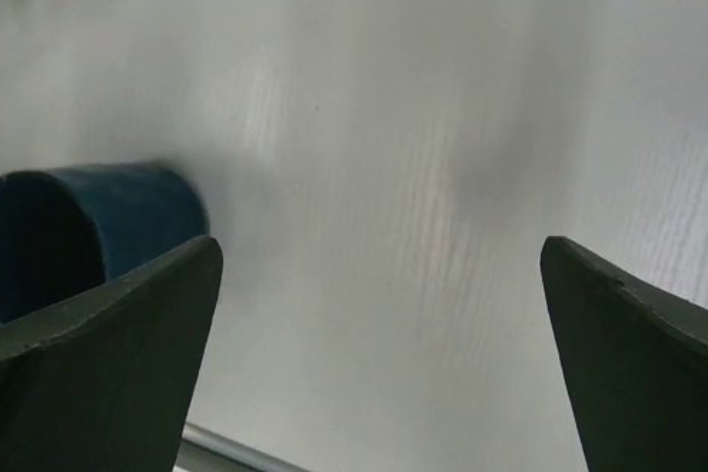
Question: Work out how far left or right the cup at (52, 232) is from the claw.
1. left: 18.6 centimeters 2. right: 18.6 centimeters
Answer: 1. left: 18.6 centimeters

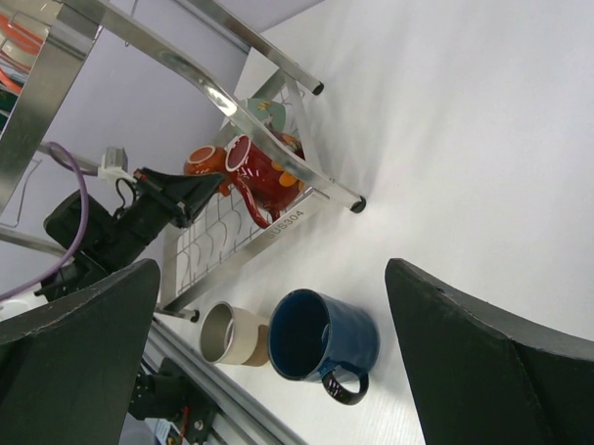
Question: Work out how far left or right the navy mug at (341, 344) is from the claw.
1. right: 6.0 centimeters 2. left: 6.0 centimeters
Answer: 1. right: 6.0 centimeters

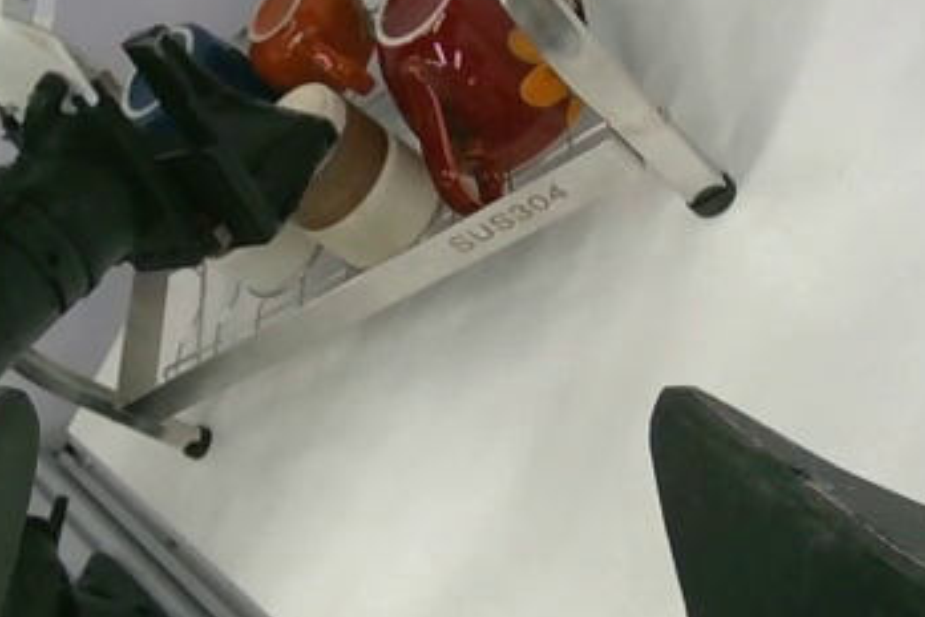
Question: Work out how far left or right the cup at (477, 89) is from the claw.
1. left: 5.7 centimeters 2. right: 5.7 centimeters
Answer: 2. right: 5.7 centimeters

